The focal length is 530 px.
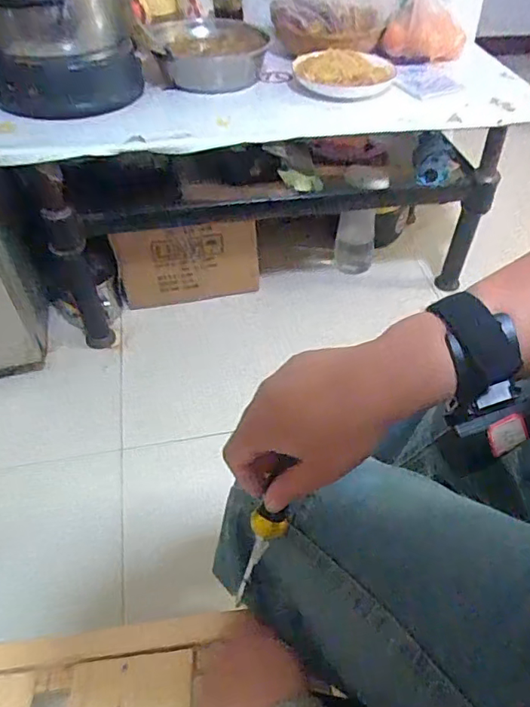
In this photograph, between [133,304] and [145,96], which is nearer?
[145,96]

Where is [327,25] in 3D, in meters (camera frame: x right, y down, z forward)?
(0.134, -0.642, 1.141)

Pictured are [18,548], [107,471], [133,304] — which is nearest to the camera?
[18,548]

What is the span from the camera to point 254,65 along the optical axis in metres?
1.080

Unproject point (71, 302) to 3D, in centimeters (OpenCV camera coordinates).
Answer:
(-40.7, -9.8, 121.5)

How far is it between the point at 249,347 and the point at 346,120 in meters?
0.522

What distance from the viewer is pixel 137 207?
3.475 ft

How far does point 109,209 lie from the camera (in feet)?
3.432

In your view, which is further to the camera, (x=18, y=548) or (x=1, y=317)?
(x=1, y=317)

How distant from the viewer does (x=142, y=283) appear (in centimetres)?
126.7

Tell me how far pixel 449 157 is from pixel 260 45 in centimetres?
42.6

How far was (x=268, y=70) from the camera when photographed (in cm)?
112.0

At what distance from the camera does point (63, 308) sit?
1212mm

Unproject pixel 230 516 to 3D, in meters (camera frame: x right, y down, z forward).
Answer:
(-0.028, 0.140, 0.436)

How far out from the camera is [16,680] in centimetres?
40.8

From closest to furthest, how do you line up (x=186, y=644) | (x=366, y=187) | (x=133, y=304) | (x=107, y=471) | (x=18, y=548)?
(x=186, y=644), (x=18, y=548), (x=107, y=471), (x=366, y=187), (x=133, y=304)

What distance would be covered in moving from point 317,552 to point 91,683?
0.703 ft

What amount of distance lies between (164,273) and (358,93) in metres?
0.552

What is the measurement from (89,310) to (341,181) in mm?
618

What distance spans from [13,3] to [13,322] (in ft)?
1.843

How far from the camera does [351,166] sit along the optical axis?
1.163 m

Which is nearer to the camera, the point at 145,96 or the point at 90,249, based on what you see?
the point at 145,96

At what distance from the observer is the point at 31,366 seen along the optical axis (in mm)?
1204
